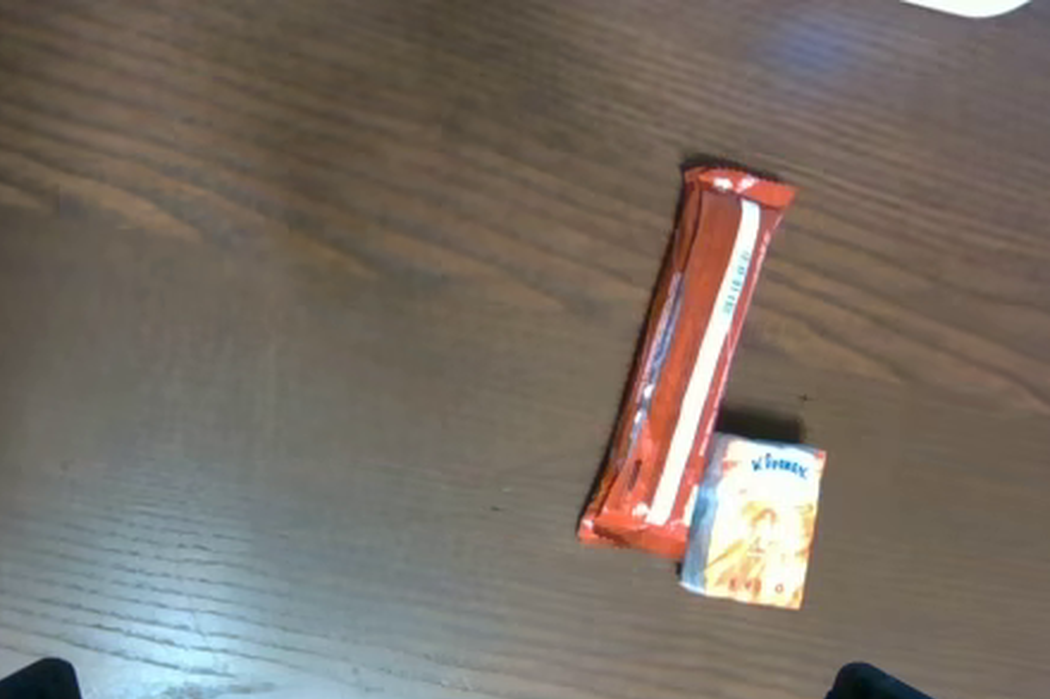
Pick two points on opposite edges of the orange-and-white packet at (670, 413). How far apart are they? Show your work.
Physical span ≈ 17.9 cm
Endpoints: (630, 546), (744, 169)
Apparent span = √((744 - 630)² + (546 - 169)²) = 394 px
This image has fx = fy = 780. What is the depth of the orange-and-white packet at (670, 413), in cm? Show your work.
Depth = focal length · physical span / apparent span = 780 · 17.9 / 394 = 35.4 cm
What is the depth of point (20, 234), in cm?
30.7
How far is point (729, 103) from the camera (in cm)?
36.5
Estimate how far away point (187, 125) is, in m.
0.32
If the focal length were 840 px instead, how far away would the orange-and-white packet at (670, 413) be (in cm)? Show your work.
Depth = focal length · physical span / apparent span = 840 · 17.9 / 394 = 38.2 cm
